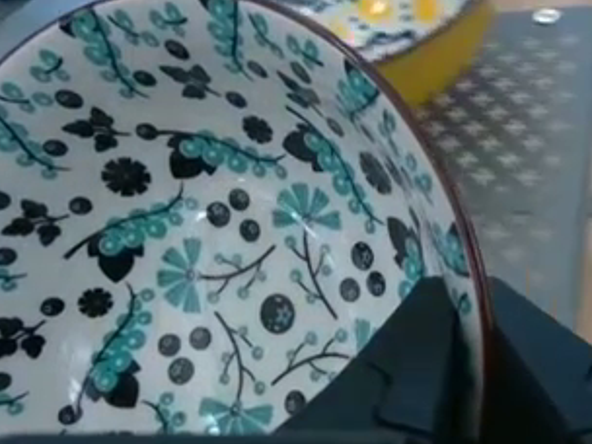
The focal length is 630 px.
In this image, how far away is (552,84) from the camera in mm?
230

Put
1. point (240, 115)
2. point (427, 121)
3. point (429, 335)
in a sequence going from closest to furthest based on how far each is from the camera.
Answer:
point (429, 335) < point (240, 115) < point (427, 121)

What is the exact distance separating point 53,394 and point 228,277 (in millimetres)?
49

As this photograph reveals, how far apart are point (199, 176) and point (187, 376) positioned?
0.05 m

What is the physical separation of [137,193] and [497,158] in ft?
0.42

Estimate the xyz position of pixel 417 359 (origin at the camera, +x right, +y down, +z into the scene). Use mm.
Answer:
(15, 16, 74)

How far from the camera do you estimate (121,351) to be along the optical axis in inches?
6.47

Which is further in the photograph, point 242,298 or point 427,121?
point 427,121

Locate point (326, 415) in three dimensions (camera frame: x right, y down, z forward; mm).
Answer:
(3, 19, 62)

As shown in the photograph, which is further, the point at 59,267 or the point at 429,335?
the point at 59,267

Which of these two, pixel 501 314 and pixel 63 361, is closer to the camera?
pixel 501 314

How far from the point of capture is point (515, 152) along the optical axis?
21.9 centimetres

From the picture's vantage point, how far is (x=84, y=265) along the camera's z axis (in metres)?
0.16

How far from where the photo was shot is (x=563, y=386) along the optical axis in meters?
0.06

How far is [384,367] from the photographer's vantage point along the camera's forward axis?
7.2cm

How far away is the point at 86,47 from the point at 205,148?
0.105ft

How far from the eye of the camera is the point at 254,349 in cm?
15.6

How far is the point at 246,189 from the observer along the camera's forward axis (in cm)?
15.1

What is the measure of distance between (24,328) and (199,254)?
1.70 inches

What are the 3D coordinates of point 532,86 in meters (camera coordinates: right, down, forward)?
(0.092, -0.053, 0.233)

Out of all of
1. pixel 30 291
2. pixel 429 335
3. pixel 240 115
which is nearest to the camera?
pixel 429 335

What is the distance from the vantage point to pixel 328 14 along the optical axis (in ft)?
0.87
